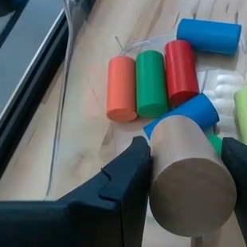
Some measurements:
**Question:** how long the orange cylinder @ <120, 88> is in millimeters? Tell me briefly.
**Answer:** Around 67 millimeters, longest side.

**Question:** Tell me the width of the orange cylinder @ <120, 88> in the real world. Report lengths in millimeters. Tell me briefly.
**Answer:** 28 millimeters, roughly.

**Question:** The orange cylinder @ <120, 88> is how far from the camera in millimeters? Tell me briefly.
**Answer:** Close to 248 millimeters.

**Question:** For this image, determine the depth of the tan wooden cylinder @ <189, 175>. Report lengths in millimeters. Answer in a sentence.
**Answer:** The camera is 85 millimeters from the tan wooden cylinder @ <189, 175>.

